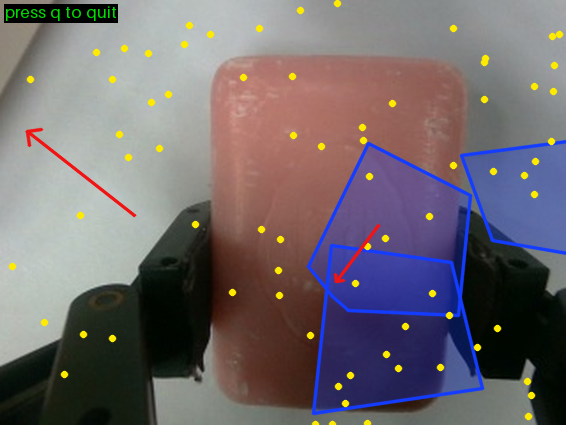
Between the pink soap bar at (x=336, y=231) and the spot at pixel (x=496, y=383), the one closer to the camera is the pink soap bar at (x=336, y=231).
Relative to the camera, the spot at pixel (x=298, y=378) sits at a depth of 0.075 m.
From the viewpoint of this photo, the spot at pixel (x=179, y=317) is 0.067 m away.
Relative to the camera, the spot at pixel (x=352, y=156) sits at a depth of 0.068 m.
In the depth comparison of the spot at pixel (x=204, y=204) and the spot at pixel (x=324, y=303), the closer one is the spot at pixel (x=324, y=303).
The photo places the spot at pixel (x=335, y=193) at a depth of 0.069 m.
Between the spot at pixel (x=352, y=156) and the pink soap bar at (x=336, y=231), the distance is 0.014 m.
